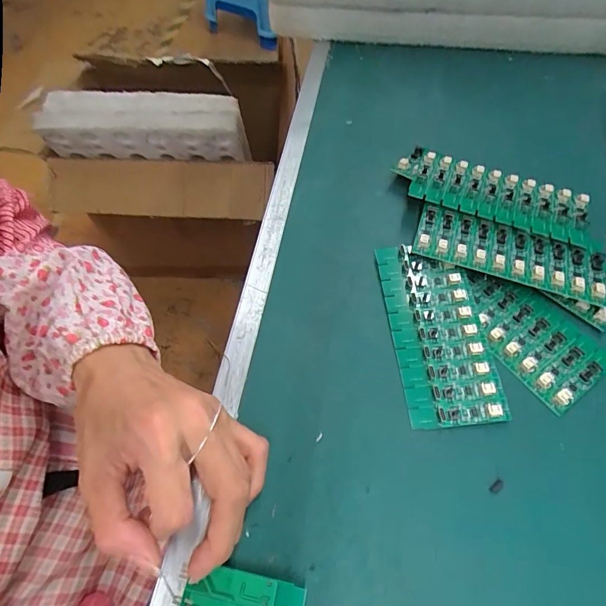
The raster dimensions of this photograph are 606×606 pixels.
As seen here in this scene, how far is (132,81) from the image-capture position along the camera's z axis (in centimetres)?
100.1

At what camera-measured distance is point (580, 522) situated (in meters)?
0.241

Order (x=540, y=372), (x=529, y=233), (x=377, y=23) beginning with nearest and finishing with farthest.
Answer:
(x=540, y=372) < (x=529, y=233) < (x=377, y=23)

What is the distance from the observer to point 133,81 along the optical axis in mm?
997

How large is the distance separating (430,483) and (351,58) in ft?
1.477

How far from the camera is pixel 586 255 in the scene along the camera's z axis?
314mm

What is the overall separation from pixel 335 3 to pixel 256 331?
39.7 centimetres

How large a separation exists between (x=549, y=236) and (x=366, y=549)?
0.259 m

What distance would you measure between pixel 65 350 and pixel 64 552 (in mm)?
181

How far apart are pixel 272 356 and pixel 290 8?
0.398 metres

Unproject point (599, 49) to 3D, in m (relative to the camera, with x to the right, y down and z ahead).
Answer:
(0.341, -0.292, 0.481)

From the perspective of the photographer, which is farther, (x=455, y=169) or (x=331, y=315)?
(x=455, y=169)

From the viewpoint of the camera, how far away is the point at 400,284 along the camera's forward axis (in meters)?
0.316

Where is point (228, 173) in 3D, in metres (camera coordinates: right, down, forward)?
(-0.156, -0.270, 0.873)

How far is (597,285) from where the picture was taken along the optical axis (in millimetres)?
297

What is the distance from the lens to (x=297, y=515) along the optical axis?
241 mm

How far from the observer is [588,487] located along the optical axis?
0.820 ft

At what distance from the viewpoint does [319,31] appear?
0.505 meters

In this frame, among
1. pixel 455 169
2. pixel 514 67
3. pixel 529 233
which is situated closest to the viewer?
pixel 529 233

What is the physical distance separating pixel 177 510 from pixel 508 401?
0.689ft

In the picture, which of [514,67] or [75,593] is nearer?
[75,593]

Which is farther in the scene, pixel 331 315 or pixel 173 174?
pixel 173 174

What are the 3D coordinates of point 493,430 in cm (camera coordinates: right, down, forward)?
(12.1, 8.1, 26.5)
